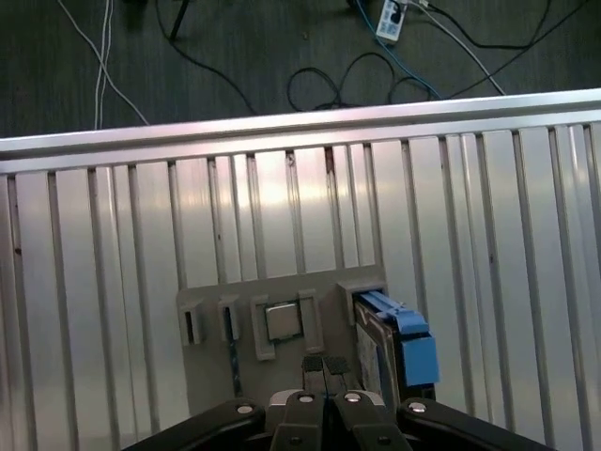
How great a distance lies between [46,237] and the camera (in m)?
0.369

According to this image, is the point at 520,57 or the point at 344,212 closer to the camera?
the point at 344,212

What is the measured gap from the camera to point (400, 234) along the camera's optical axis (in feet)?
1.258

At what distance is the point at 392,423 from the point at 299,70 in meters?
1.275

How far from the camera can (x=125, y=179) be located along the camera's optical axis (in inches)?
14.70

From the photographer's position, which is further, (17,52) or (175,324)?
(17,52)

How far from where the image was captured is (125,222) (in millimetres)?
373

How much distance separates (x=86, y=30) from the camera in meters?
1.212

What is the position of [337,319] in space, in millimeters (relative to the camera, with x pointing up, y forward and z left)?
(-89, 367, -39)

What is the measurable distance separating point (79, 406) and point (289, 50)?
3.860ft

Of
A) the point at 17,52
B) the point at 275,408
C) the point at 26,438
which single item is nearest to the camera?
the point at 275,408

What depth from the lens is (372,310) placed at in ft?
0.927

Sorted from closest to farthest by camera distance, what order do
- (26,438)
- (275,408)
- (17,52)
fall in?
(275,408), (26,438), (17,52)

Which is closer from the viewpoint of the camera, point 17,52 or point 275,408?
point 275,408

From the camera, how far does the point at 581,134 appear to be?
0.393m

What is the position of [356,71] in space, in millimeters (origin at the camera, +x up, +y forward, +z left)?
(529, 1243, -194)

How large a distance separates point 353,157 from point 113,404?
0.348 metres

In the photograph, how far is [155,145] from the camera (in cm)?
38.1

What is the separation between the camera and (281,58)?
1.231 metres

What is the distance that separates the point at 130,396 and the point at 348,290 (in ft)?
0.795

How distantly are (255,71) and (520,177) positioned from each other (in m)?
1.026

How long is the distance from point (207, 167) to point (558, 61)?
145.6 centimetres

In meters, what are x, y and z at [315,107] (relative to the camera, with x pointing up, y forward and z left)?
(0.404, 1.233, -0.055)
